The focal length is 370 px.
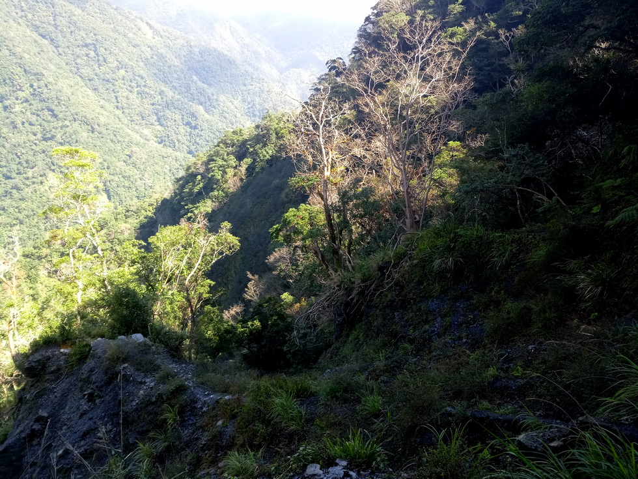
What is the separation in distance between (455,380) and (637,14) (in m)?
10.8

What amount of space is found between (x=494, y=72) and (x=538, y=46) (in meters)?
12.7

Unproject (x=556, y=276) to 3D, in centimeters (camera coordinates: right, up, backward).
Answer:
(326, -51, -501)

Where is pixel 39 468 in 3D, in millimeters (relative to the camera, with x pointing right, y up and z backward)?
(-4874, -3994, -6363)

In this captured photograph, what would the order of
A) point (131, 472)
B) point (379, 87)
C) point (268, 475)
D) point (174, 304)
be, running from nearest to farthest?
point (268, 475) < point (131, 472) < point (174, 304) < point (379, 87)

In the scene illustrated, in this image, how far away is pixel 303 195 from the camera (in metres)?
33.6

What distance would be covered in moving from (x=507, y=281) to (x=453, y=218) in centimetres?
239

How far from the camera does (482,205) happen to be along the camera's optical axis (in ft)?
25.3

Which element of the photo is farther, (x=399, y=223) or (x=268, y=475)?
(x=399, y=223)

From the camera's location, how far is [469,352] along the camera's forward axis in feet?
16.3

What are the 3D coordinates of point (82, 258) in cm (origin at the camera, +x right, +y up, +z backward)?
(-1205, -96, -1859)

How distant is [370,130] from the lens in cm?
1456

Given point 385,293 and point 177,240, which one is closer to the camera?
point 385,293

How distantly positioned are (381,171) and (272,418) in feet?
35.9

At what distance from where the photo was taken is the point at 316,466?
324cm

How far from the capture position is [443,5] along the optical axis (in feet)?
110

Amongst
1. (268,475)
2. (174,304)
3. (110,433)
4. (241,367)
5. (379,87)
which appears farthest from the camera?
(379,87)

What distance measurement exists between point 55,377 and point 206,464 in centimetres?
614

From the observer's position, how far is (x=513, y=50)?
76.0ft

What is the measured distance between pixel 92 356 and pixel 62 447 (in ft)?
6.57

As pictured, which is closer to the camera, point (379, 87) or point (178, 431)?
point (178, 431)

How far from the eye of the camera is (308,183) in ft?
41.5

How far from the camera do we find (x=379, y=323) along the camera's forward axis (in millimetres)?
7590
